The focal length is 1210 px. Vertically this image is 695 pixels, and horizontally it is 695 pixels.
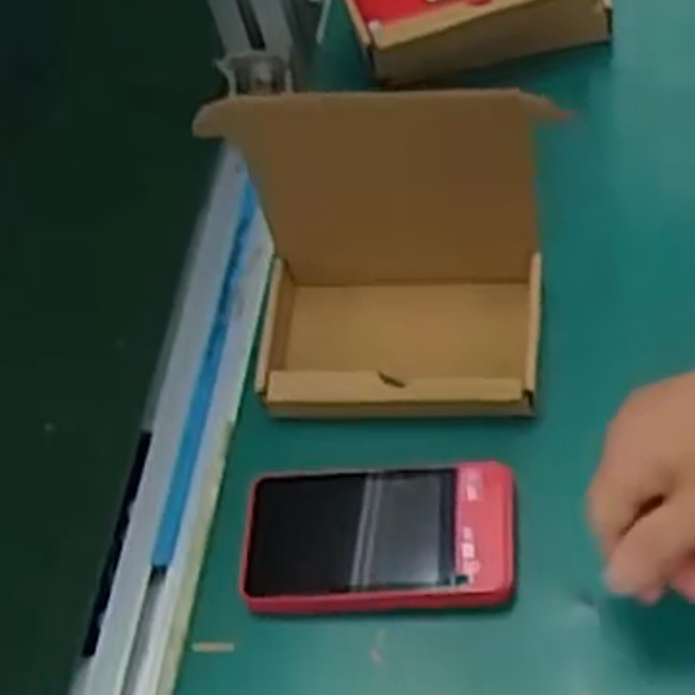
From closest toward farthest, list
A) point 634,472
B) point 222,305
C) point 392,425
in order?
1. point 634,472
2. point 392,425
3. point 222,305

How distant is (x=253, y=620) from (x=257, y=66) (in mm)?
323

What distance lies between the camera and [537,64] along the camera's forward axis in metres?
0.712

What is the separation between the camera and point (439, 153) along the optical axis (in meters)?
0.554

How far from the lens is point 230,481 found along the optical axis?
58.5 centimetres

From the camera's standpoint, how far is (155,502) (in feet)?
1.979

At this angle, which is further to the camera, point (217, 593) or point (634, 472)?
point (217, 593)

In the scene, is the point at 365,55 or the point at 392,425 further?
the point at 365,55

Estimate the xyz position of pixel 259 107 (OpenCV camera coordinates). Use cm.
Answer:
(-3.8, -10.6, 54.2)

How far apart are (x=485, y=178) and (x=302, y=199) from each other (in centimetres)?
8.9

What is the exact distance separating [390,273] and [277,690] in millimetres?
216

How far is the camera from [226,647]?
1.787 feet

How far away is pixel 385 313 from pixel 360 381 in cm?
6.8

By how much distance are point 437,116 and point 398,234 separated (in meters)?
0.085

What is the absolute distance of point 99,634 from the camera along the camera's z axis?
570 mm

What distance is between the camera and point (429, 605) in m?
0.528

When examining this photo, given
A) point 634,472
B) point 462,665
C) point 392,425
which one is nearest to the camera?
point 634,472

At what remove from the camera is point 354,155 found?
56.0cm

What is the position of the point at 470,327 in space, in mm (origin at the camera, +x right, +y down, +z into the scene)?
(63, -11, 622)

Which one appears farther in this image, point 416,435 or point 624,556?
point 416,435

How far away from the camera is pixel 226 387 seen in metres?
0.627

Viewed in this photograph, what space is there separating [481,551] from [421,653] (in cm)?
5.3

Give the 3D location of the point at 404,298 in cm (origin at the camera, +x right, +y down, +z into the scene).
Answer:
(3.0, -2.6, 63.0)
